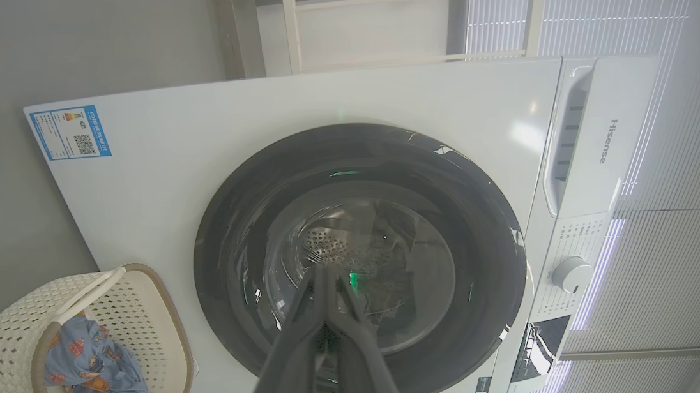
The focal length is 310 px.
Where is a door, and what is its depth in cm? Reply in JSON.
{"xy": [226, 249], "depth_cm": 44.7}
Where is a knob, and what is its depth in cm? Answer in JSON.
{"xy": [570, 274], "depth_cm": 46.0}
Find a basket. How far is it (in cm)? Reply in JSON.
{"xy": [8, 339], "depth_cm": 34.0}
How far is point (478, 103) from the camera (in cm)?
36.6
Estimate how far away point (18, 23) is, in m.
0.415
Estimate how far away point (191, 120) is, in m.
0.396
